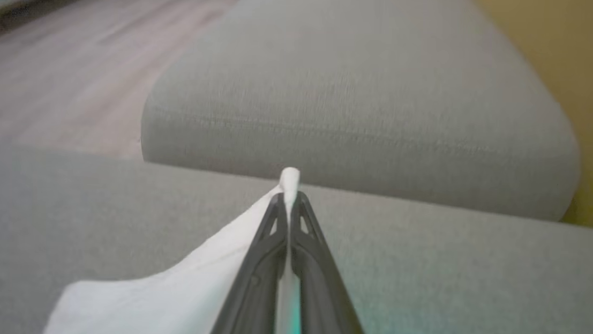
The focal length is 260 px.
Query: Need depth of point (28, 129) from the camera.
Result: 0.907 meters
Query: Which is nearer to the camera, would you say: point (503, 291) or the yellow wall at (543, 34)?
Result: point (503, 291)
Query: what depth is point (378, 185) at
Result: 0.314 meters
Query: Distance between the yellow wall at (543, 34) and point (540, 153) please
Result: 0.302 meters
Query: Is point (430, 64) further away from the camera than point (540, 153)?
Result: yes
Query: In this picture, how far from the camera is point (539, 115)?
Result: 0.310 meters
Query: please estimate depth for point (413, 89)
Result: 0.326 meters
